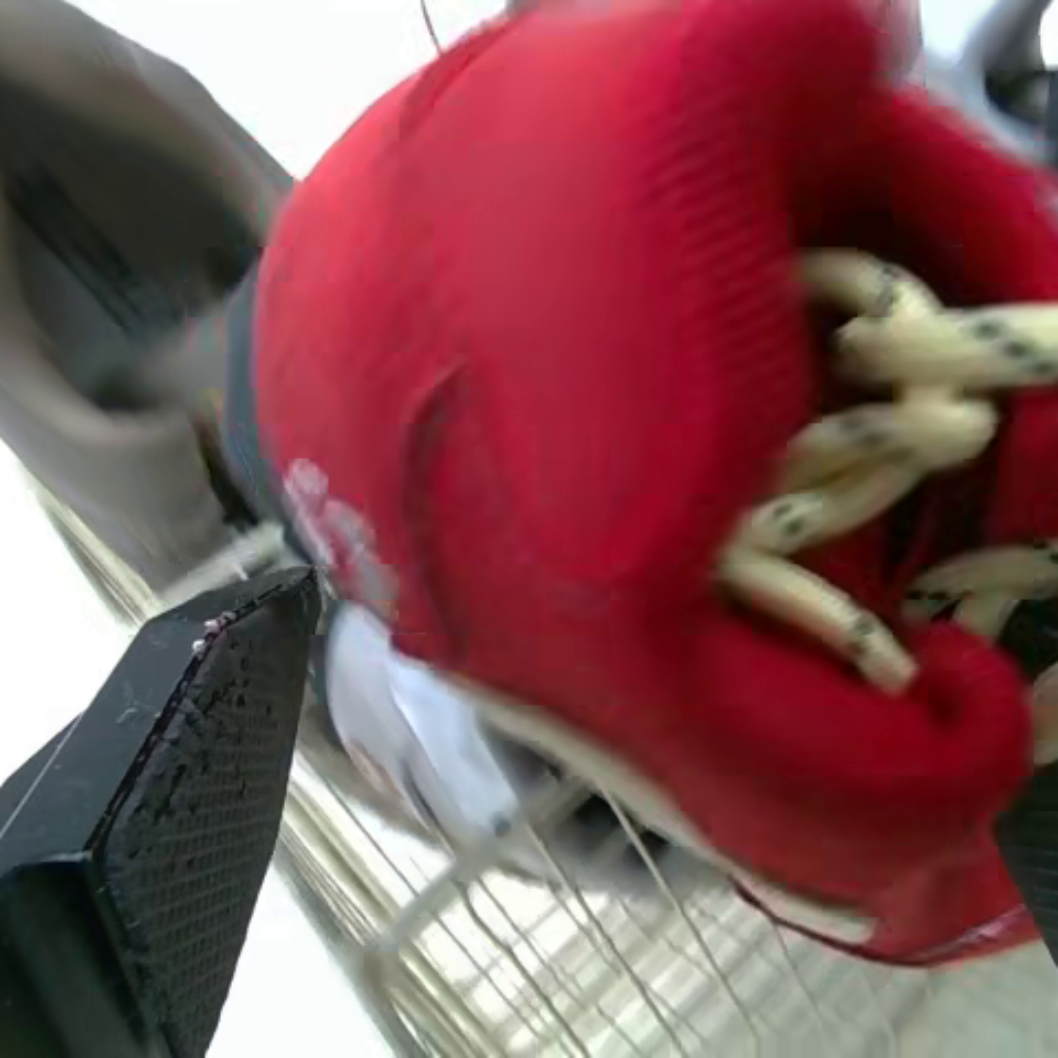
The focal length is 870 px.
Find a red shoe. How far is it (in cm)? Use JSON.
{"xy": [552, 362], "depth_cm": 6.1}
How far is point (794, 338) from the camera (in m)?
0.058
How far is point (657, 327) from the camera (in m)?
0.057
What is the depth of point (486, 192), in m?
0.063
